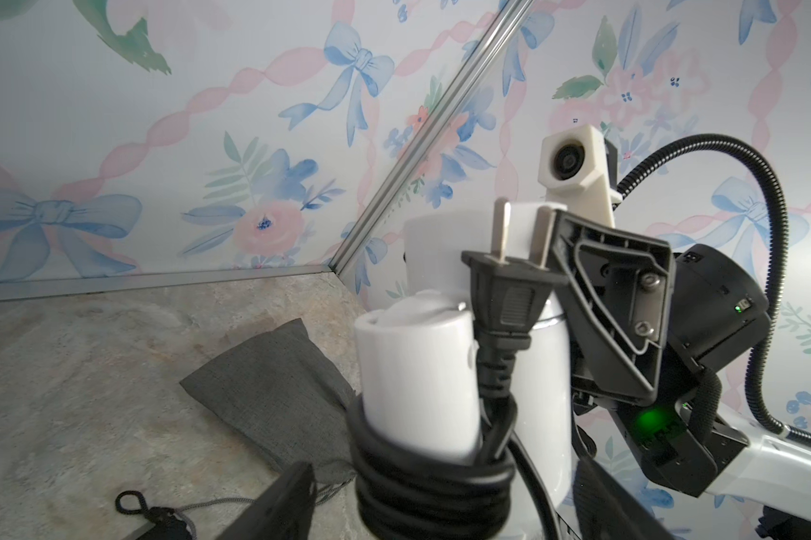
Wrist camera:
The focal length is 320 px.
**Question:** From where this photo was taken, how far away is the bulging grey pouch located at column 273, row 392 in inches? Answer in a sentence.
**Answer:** In this image, the depth of the bulging grey pouch located at column 273, row 392 is roughly 15.4 inches.

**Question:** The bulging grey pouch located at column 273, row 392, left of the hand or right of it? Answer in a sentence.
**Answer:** The bulging grey pouch located at column 273, row 392 lies to the gripper's left.

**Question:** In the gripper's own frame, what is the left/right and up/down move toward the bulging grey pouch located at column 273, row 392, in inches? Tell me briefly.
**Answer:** Shift 8.3 inches left and 7.5 inches down.

